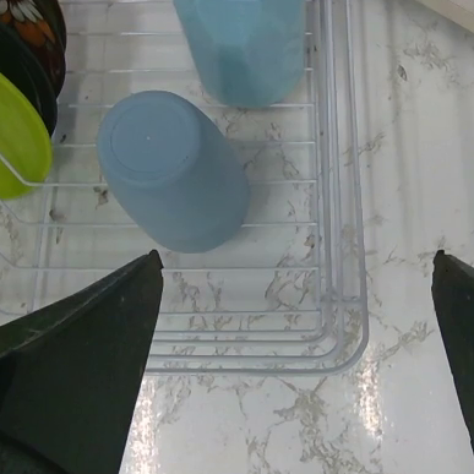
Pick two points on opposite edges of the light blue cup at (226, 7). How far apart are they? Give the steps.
Actual size ≈ 7.4 cm
Opposite edges: (174, 3), (303, 15)
Apparent size = √((303 - 174)² + (15 - 3)²) = 130 px
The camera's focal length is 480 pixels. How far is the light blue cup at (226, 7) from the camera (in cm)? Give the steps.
Distance from the camera = focal length · actual size / apparent size = 480 · 7.4 / 130 = 27.3 cm
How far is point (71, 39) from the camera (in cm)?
38.8
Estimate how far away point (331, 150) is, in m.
0.365
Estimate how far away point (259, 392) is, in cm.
32.5
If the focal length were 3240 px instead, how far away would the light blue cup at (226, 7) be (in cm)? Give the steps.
Distance from the camera = focal length · actual size / apparent size = 3240 · 7.4 / 130 = 184.4 cm
